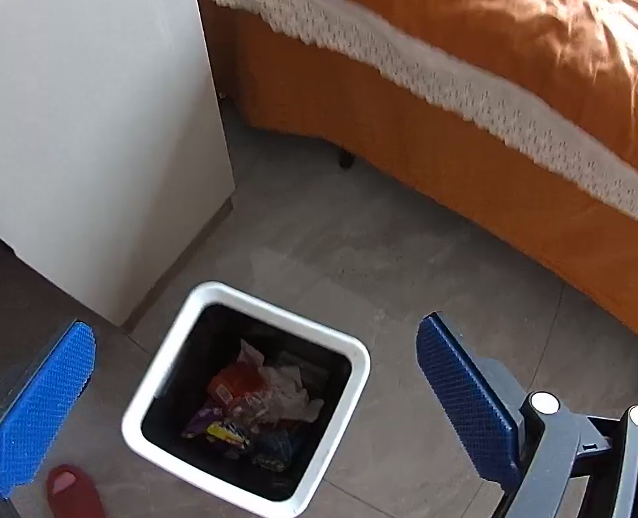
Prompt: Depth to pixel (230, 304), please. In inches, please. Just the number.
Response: 16.7

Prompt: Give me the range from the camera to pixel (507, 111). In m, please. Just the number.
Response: 0.439

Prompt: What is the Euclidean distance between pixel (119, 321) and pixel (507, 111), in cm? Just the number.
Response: 64.6

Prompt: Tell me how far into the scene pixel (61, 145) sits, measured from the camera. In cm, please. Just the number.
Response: 30.8

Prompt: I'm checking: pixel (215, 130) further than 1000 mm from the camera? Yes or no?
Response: No.

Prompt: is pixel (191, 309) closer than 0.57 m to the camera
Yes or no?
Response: Yes.

